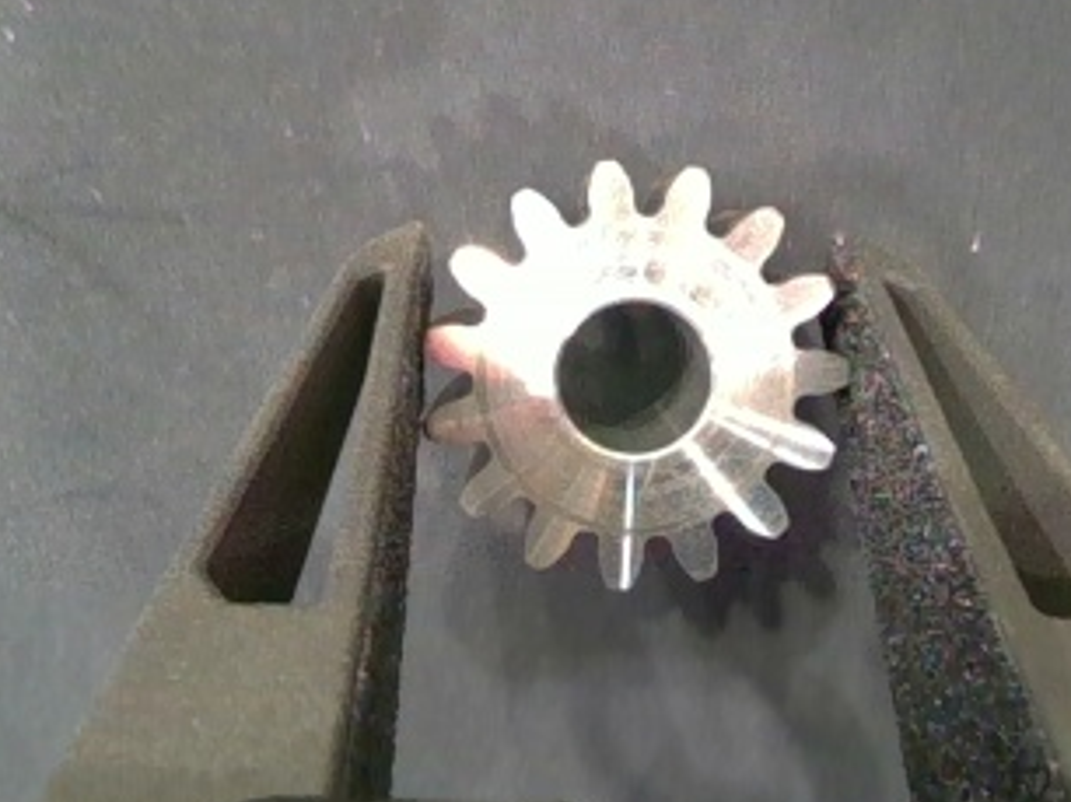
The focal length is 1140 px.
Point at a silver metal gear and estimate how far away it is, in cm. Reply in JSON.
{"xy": [673, 446], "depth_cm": 11.6}
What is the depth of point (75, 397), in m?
0.153
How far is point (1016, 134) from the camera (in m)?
0.154
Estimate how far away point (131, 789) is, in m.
0.065
